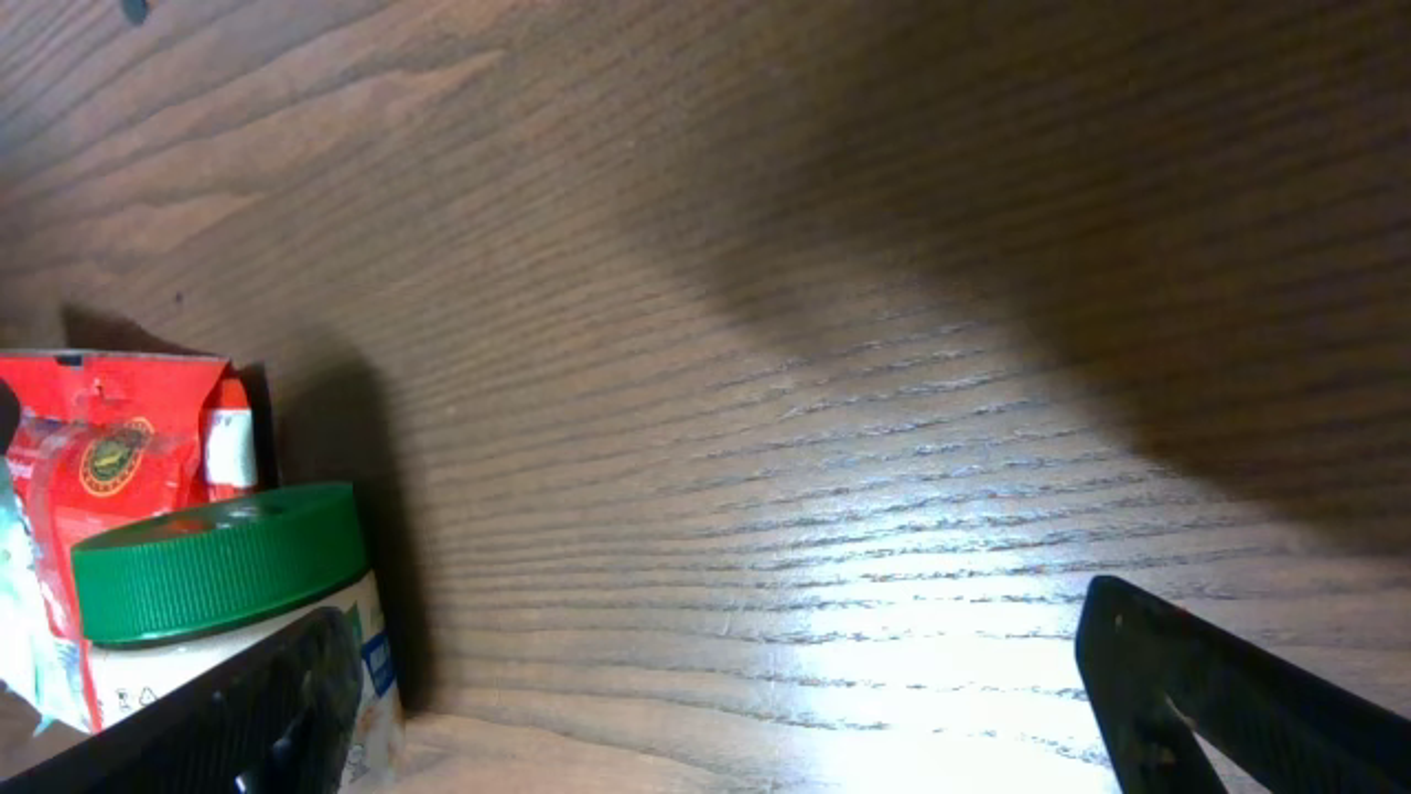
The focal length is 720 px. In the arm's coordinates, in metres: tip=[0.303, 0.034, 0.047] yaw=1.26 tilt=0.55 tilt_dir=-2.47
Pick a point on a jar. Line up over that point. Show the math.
Jar: pixel (203, 576)
Going straight down, the gripper lands at: (832, 528)
Error right in the image ≈ -0.136 m
Error up in the image ≈ -0.017 m
Image right, in the arm's axes = (cos(yaw), sin(yaw)) = (cos(1.26), sin(1.26)) = (0.306, 0.952)
Image up, in the arm's axes = (-sin(yaw), cos(yaw)) = (-0.952, 0.306)
Move = error right × image right + error up × image up = -0.136 × (0.306, 0.952) + (-0.017) × (-0.952, 0.306) = (-0.025, -0.135) m
Target = tip + move = (0.303, 0.034) + (-0.025, -0.135) = (0.278, -0.101) m
Distance to move = √((-0.025)² + (-0.135)²) = 0.137 m
Lined up to begin with (within 0.02 m)? 0.137 ≥ 0.02, so no
